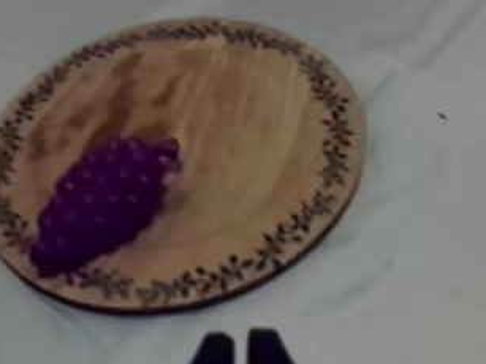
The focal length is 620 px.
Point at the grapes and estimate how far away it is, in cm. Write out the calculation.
Location: (98, 200)
Edges: (69, 169), (135, 235)
Size in the image = sqrt((135 - 69)^2 + (235 - 169)^2) = 93 px
True size ≈ 6.3 cm
Distance = focal length * true size / size in the image = 620 * 6.3 / 93 = 42.0 cm
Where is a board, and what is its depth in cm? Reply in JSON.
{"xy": [222, 102], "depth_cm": 49.6}
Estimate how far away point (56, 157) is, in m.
0.47
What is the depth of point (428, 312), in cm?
37.3
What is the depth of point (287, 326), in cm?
37.2
